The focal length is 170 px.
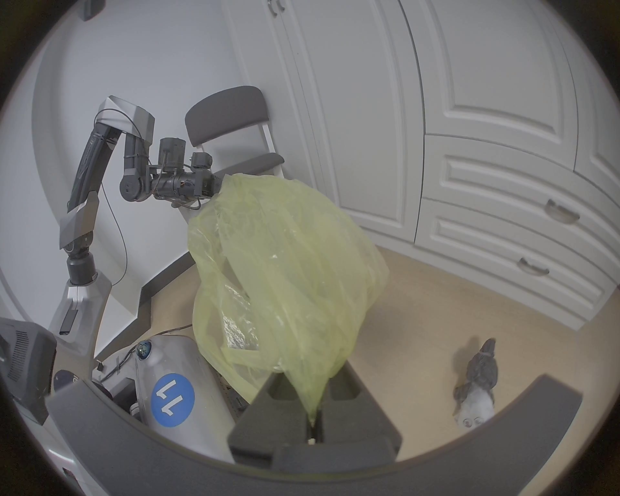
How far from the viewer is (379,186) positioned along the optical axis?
51.8 cm

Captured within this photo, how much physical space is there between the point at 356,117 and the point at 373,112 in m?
0.057

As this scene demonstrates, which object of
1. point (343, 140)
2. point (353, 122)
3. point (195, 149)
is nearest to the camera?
point (353, 122)

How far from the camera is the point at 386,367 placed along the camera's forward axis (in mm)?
346

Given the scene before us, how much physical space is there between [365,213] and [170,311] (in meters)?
1.042

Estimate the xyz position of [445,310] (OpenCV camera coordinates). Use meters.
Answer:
(0.415, 0.187, 0.407)

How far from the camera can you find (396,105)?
1.045ft

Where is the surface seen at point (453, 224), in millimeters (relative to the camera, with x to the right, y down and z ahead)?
(423, -73, 393)

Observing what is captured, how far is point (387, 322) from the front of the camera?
44.1 centimetres

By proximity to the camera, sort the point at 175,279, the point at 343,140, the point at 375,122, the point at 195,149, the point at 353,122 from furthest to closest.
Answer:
the point at 175,279
the point at 195,149
the point at 343,140
the point at 353,122
the point at 375,122

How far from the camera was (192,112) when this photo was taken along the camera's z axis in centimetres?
51.7

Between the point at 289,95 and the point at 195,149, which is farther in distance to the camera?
the point at 195,149

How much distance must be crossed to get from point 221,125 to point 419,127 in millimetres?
770

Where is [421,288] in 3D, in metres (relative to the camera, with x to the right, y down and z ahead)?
(0.376, 0.132, 0.491)

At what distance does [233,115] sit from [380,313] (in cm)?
97.4

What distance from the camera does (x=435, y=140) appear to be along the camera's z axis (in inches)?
12.11

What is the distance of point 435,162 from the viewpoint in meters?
0.340

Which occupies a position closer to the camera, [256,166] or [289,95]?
[256,166]

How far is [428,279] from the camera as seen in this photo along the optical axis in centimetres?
50.7

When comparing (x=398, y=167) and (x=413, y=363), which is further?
(x=398, y=167)

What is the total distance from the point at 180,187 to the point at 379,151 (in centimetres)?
52.5

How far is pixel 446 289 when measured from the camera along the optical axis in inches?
17.94

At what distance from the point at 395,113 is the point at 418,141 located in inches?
3.79
